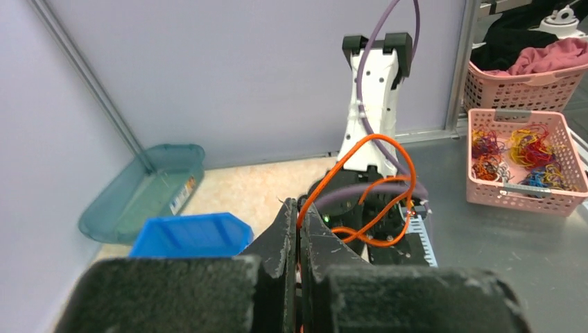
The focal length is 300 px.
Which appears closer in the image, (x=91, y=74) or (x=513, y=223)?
(x=513, y=223)

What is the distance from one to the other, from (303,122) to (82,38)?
637mm

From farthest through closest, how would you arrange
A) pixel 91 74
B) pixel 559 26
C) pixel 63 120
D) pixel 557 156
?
pixel 559 26 → pixel 91 74 → pixel 63 120 → pixel 557 156

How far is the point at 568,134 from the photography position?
0.687 metres

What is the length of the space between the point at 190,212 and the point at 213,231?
18.7cm

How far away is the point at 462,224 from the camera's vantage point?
0.667 meters

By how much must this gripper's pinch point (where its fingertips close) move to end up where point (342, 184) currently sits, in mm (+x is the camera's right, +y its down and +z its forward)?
(48, 1, 183)

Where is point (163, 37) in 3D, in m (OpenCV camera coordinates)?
(-0.353, -0.337, 0.773)

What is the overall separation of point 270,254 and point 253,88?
0.825 metres

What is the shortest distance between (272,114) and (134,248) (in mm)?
508

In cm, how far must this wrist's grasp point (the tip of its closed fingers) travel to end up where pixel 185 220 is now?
59.5

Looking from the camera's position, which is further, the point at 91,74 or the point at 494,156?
the point at 91,74

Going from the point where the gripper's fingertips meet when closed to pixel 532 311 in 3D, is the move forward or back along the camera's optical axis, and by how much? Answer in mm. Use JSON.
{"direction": "forward", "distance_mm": 364}

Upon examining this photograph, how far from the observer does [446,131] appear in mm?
908

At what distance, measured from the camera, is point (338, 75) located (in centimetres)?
82.4

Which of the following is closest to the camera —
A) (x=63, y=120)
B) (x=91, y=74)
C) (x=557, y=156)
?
(x=557, y=156)

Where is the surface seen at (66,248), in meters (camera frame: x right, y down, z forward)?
(-0.582, 0.204, 0.743)

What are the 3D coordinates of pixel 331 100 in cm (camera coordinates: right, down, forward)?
(9.6, -19.1, 87.3)

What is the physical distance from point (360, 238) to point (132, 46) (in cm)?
79.2

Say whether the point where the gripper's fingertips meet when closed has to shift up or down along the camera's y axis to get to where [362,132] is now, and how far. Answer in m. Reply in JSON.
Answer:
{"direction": "up", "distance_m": 0.067}

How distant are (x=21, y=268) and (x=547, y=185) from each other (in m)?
1.150

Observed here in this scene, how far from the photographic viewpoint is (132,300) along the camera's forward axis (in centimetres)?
3.1

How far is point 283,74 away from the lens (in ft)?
2.712

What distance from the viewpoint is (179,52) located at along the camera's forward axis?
31.43 inches

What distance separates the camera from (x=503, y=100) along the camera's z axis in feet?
2.666

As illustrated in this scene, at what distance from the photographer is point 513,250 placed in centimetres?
60.0

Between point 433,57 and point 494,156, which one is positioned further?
point 433,57
